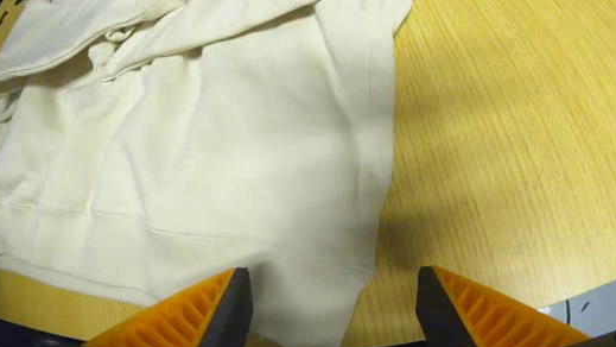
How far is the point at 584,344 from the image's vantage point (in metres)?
0.070

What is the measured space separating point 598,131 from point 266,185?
183 mm

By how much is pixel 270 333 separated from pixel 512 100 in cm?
18.6

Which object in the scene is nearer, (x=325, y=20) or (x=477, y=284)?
(x=477, y=284)

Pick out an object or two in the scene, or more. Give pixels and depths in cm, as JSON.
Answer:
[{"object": "bench", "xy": [576, 68], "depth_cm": 17.3}]

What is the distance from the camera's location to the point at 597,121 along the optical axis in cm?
16.1

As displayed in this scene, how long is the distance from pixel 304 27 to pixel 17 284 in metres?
0.345

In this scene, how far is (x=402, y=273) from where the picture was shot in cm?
17.3

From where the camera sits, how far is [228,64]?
9.44 inches

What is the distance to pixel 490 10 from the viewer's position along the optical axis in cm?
20.3

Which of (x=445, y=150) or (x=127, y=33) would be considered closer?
(x=445, y=150)

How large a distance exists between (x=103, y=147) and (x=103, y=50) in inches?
4.15

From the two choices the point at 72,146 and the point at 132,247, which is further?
the point at 72,146

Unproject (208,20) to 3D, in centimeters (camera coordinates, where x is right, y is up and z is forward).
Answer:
(-7.3, 12.2, 24.7)

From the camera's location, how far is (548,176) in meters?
0.163

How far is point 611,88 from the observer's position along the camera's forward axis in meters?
0.162

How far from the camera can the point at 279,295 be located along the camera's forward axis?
0.179 metres

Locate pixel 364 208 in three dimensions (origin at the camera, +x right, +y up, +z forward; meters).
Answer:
(0.028, -0.020, 0.186)
